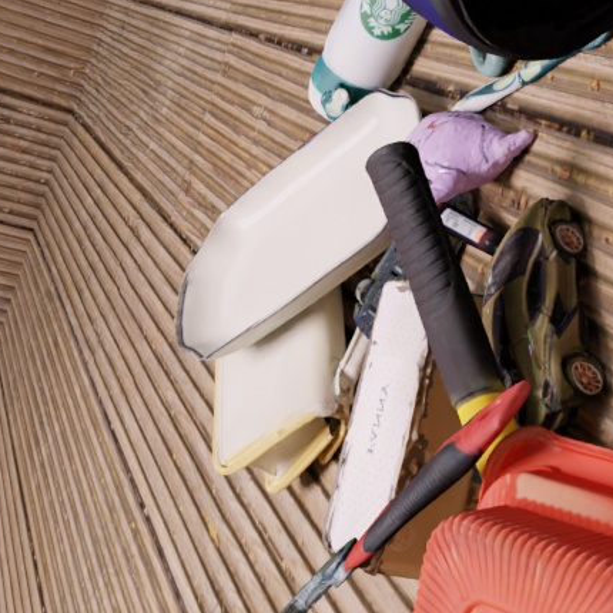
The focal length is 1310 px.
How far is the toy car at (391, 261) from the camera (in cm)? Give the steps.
Edges: (352, 317), (477, 206)
Actual size ≈ 11.1 cm
Size in pixels = sqrt((477 - 352)^2 + (317 - 206)^2) = 167 px
Distance = focal length * actual size / size in pixels = 1310 * 11.1 / 167 = 87.1 cm
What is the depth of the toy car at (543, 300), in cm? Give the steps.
Edges: (528, 206), (560, 429)
Actual size ≈ 12.2 cm
Size in pixels = sqrt((560 - 528)^2 + (429 - 206)^2) = 225 px
Distance = focal length * actual size / size in pixels = 1310 * 12.2 / 225 = 71.0 cm
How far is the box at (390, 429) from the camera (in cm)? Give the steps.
Edges: (401, 280), (341, 546)
Actual size ≈ 16.0 cm
Size in pixels = sqrt((401 - 341)^2 + (546 - 280)^2) = 273 px
Distance = focal length * actual size / size in pixels = 1310 * 16.0 / 273 = 76.8 cm
